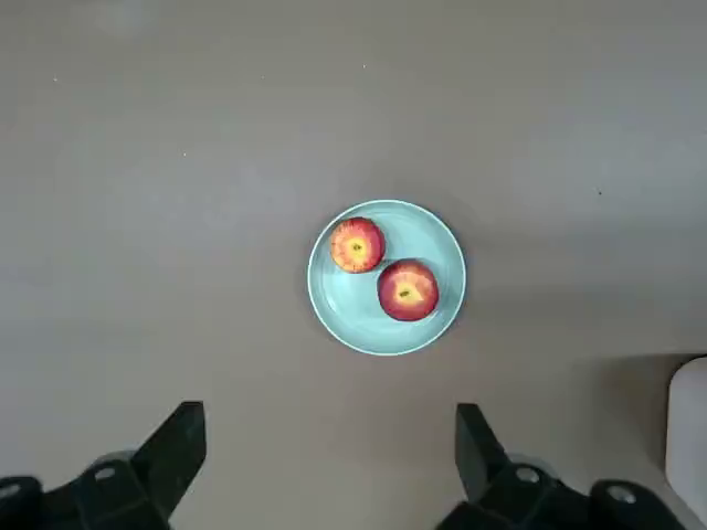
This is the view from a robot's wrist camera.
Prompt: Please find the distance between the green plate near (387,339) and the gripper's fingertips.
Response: 41 centimeters

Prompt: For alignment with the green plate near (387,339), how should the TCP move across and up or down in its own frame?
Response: right by 4 centimeters, down by 9 centimeters

